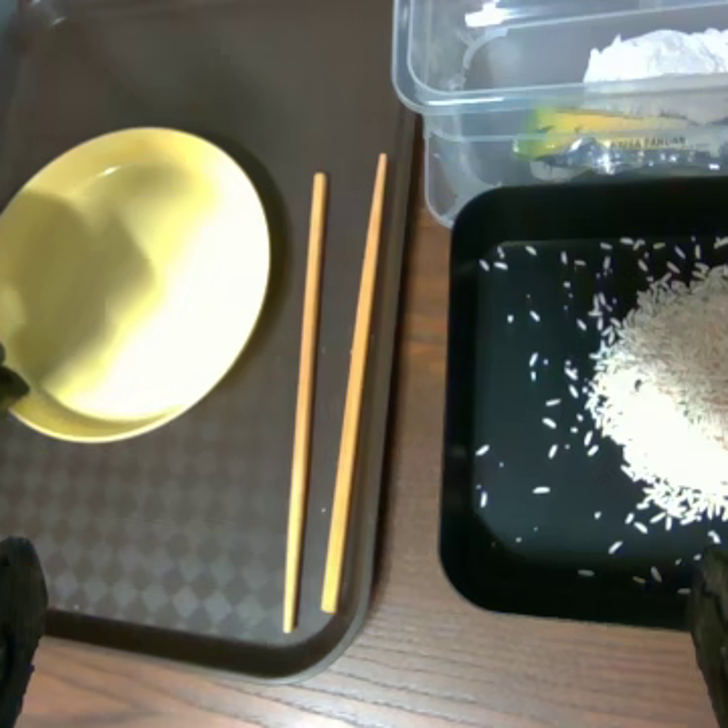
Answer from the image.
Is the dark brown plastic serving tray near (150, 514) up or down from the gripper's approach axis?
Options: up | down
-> down
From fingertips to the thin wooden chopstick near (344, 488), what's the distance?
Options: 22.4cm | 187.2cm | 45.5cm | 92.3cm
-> 22.4cm
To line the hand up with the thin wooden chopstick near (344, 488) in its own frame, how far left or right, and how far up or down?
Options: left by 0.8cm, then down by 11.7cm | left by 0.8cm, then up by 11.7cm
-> left by 0.8cm, then down by 11.7cm
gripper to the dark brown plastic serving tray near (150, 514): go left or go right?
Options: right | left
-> left
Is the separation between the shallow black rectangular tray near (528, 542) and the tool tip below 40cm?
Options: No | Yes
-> Yes
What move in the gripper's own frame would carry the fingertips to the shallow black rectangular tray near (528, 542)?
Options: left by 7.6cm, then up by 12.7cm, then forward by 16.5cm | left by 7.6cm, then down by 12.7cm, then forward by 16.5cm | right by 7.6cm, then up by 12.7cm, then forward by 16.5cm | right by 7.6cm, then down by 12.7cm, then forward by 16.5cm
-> right by 7.6cm, then down by 12.7cm, then forward by 16.5cm
